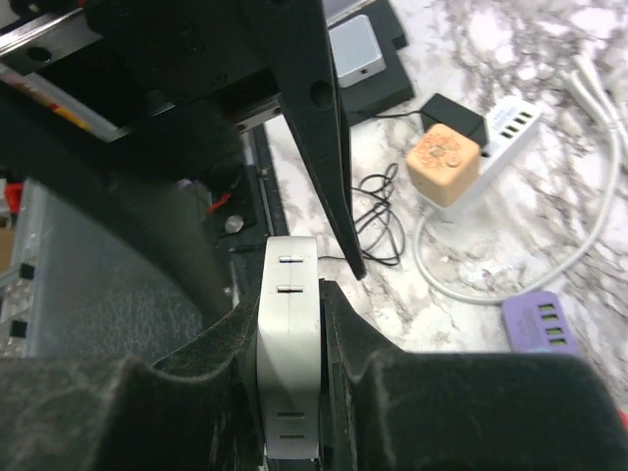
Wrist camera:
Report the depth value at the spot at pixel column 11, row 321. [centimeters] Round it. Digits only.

69

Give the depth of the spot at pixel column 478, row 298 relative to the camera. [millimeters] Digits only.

399

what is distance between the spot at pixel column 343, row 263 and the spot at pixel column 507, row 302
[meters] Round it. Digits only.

0.19

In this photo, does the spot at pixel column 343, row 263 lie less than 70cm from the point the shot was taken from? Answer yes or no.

yes

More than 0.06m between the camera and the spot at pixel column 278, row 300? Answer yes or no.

yes

